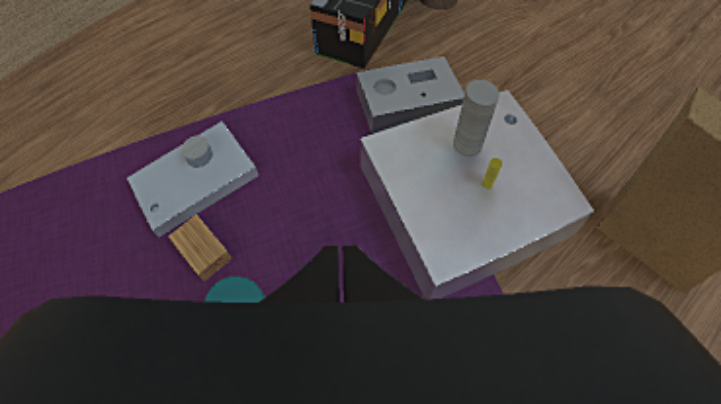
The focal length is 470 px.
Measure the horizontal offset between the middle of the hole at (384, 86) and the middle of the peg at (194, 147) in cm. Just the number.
17.0
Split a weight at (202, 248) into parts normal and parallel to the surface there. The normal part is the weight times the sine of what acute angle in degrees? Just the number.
90
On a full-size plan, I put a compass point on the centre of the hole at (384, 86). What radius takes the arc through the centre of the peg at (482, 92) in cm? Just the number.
9.4
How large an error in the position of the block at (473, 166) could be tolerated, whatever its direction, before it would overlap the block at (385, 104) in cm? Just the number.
1.4
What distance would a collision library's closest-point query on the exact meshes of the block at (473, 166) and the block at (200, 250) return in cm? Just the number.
12.3
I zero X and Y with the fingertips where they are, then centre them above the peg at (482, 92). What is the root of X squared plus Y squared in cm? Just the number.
18.3
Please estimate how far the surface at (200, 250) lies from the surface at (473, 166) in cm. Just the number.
21.3
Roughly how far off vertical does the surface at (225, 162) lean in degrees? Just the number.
90
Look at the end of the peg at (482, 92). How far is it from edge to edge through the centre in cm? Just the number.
2.3
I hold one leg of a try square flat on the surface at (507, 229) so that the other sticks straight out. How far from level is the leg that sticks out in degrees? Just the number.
90
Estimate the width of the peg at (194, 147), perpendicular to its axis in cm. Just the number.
2.4
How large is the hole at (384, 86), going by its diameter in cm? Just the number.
2.0
